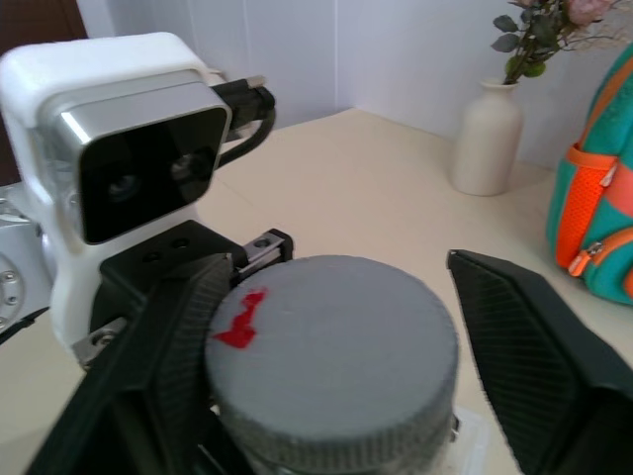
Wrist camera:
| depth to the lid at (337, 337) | 0.07 metres |
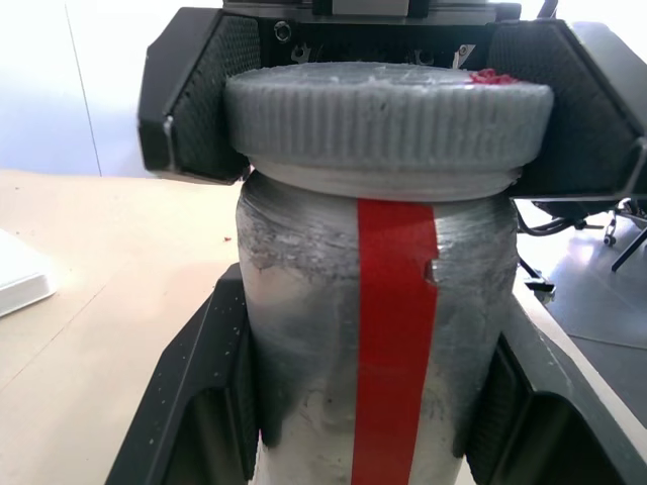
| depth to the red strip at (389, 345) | 0.06 metres |
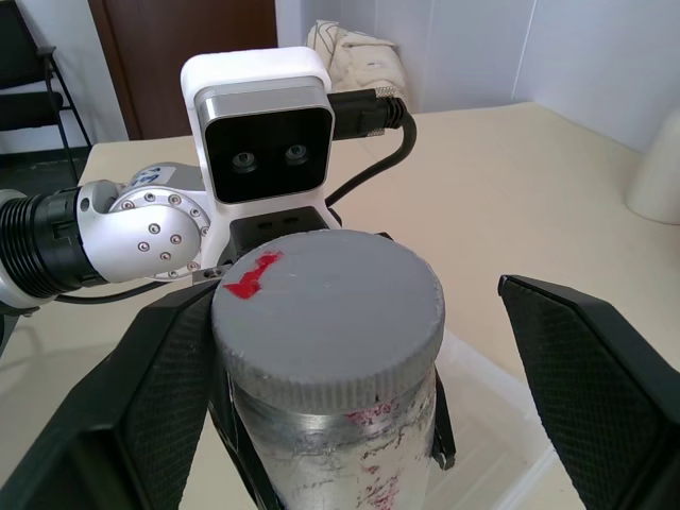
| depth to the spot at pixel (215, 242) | 0.18 metres |
